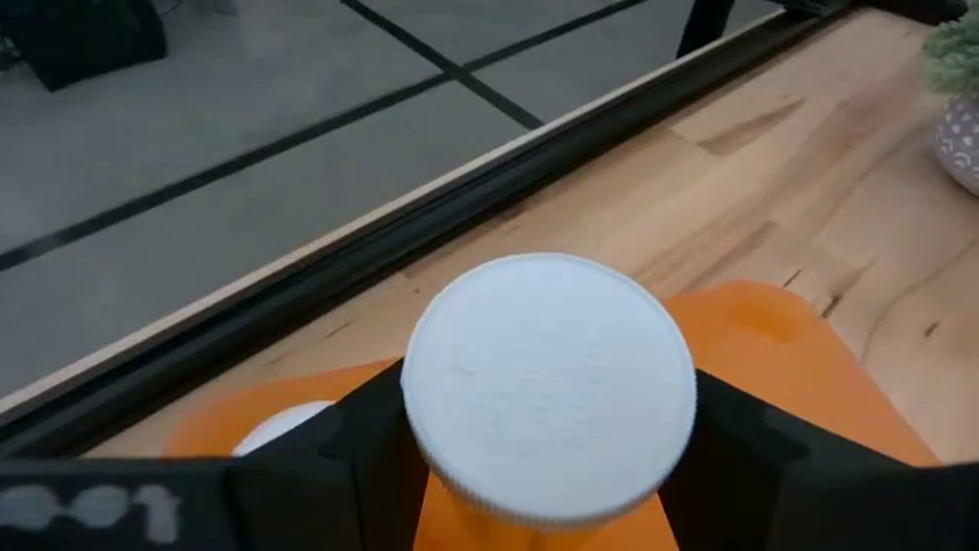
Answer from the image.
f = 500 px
**Which direction must the white textured pot at <953, 135> be moved, horizontally, to be centred in the photograph?**
left

**In this wrist-camera image, is the white cap at <548, 381> farther from the camera than the white textured pot at <953, 135> or closer to it?**
closer

**Answer right or left: where is the white textured pot at <953, 135> relative to the white cap at <548, 381> in the photo?**
right

**relative to the white cap at <548, 381>, is the white textured pot at <953, 135> down or up in the photo**
up

